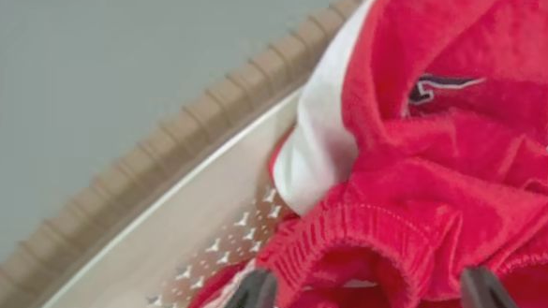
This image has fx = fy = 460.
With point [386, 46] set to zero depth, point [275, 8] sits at 218 mm.
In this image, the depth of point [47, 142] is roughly 292 mm.
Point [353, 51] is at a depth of 109 mm.
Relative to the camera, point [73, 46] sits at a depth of 319 mm.
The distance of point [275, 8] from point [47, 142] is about 164 mm.
